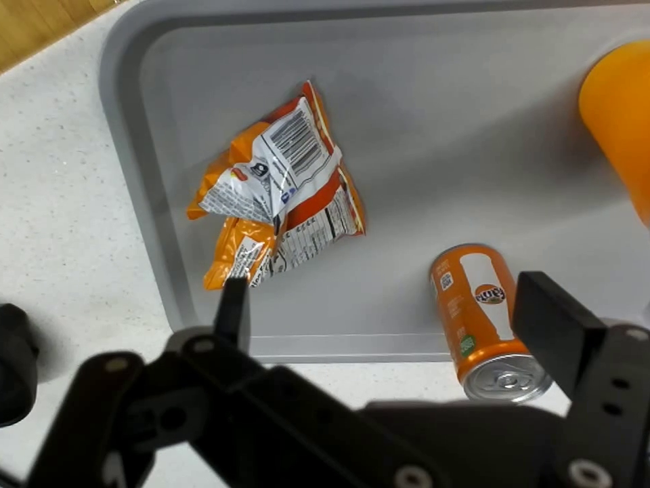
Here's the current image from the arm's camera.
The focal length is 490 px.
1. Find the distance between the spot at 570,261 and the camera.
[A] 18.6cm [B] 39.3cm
[B] 39.3cm
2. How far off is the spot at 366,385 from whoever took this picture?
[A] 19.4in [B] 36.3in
[A] 19.4in
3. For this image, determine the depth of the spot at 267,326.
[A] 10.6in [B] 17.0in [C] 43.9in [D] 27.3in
[B] 17.0in
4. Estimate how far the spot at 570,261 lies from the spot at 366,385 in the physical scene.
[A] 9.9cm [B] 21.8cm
[B] 21.8cm
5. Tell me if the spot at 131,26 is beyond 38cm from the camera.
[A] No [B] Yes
[A] No
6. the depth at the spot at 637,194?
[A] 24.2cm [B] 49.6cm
[A] 24.2cm
